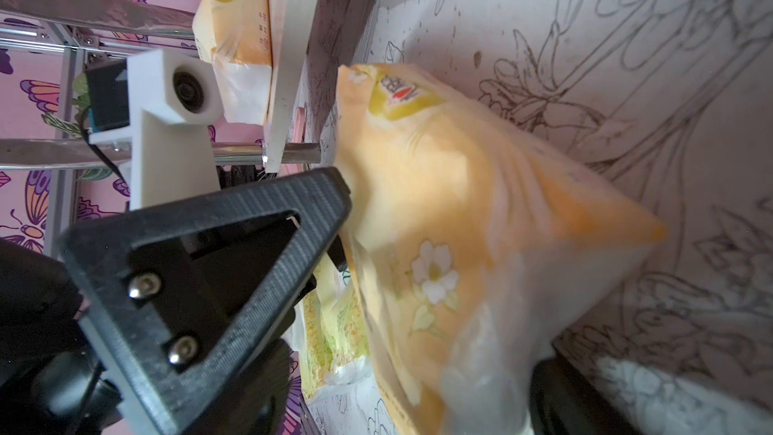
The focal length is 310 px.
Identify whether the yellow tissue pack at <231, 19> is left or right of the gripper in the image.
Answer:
Left, as far as I can tell.
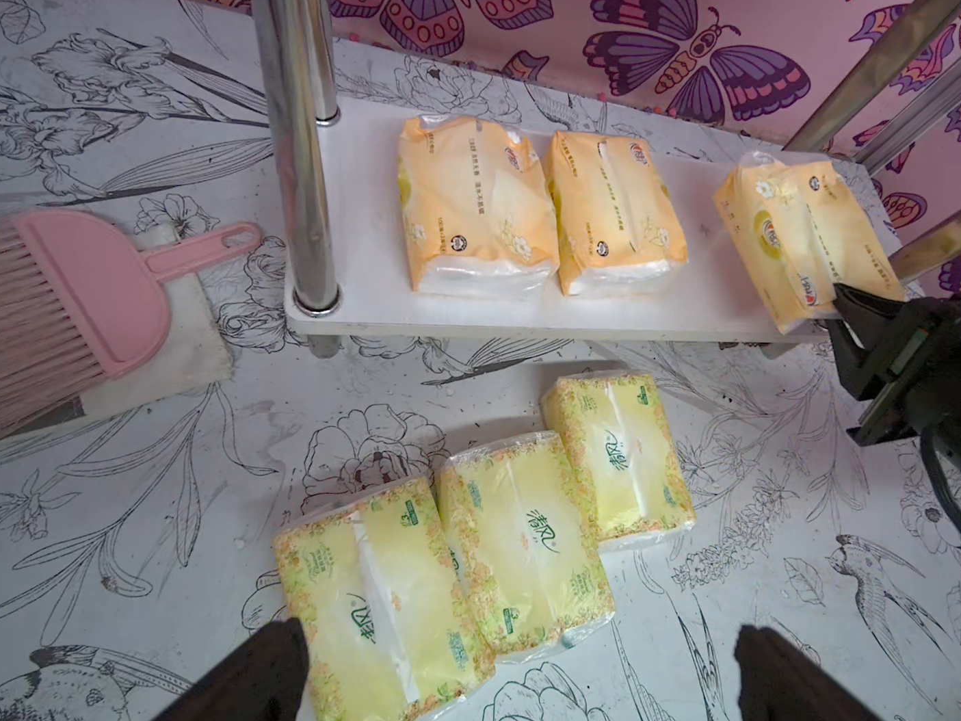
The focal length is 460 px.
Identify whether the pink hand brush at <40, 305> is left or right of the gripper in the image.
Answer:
Left, as far as I can tell.
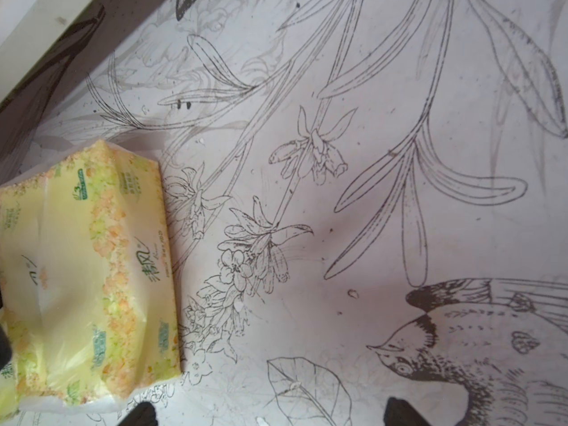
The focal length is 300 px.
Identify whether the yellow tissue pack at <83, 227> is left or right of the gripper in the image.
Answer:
Left, as far as I can tell.
